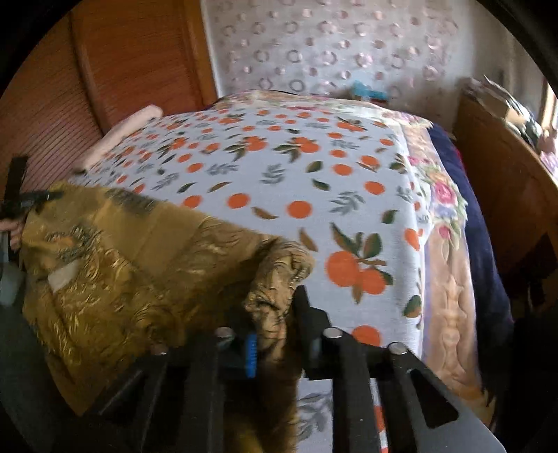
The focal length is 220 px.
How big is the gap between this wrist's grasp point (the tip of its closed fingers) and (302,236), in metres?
0.051

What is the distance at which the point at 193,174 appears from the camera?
227 millimetres

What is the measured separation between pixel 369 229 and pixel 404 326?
0.251ft

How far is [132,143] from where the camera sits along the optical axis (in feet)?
1.157

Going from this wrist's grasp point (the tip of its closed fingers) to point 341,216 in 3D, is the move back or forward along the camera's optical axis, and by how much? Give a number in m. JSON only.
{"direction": "forward", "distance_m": 0.035}

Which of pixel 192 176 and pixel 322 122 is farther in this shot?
pixel 322 122

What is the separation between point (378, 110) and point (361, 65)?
77.8 centimetres

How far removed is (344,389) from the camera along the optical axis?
46 mm

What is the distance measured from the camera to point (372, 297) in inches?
4.83

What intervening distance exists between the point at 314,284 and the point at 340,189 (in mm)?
96

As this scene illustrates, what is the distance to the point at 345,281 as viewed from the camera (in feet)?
0.432

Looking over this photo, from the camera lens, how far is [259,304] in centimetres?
8.2

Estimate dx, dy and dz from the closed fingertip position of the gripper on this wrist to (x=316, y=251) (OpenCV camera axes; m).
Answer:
(0.026, -0.029, 0.018)

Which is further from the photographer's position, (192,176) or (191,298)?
(192,176)

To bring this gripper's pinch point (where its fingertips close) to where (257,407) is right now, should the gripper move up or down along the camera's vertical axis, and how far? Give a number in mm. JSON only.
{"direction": "down", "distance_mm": 42}

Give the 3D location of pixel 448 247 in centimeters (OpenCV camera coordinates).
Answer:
(44.2, 1.8, 43.2)

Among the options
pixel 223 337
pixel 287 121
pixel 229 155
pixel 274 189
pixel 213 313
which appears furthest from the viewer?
pixel 287 121

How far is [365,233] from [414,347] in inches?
3.50

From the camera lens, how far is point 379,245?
0.145 meters

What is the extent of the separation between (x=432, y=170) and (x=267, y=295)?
855mm

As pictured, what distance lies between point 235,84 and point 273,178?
223.9 centimetres

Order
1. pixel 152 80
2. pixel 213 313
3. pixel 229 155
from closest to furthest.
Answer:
pixel 213 313
pixel 229 155
pixel 152 80

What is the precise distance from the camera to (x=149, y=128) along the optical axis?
1.300 ft

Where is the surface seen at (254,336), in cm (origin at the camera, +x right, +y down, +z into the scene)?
(-0.8, 3.5, 7.3)

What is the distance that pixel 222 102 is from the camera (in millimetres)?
1122

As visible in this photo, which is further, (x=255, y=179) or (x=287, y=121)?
(x=287, y=121)

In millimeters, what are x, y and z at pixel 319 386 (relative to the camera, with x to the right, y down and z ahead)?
(23, 77, 95)
